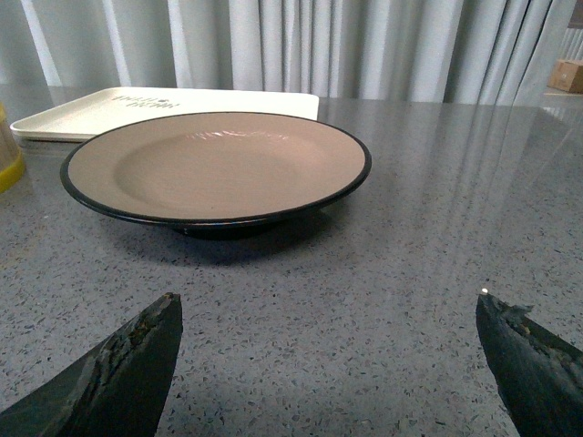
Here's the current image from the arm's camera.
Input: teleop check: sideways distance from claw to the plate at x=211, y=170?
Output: Around 3.1 inches to the left.
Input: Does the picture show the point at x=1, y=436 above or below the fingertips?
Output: In the picture, the point at x=1, y=436 is below the fingertips.
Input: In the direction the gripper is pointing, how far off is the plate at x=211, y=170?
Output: Estimated 8.7 inches.
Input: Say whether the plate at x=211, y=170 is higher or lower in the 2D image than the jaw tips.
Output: In the 2D image, the plate at x=211, y=170 appears higher than the jaw tips.
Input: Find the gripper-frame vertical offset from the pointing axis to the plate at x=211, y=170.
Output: You'd move 1.9 inches down.
